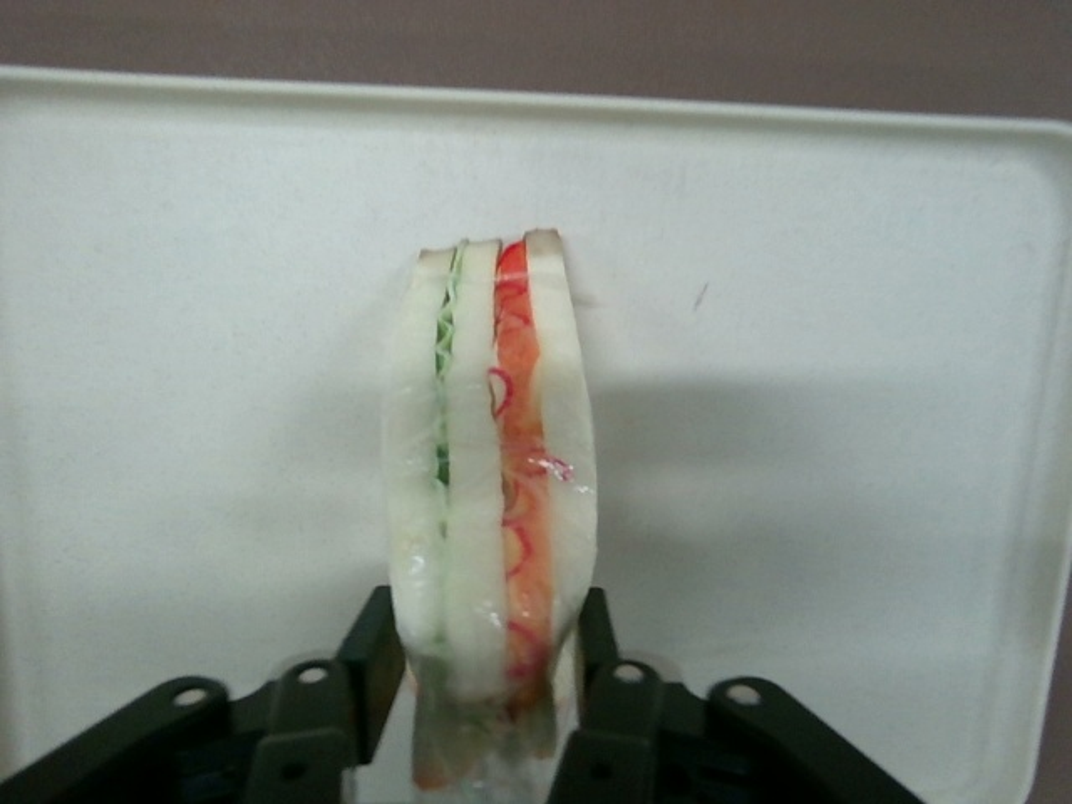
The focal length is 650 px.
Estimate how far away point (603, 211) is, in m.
0.211
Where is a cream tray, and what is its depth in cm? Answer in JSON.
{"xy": [838, 335], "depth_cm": 22.4}
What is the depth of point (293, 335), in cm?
21.0
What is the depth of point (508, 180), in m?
0.207
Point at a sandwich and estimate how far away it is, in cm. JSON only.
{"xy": [489, 505], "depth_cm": 14.2}
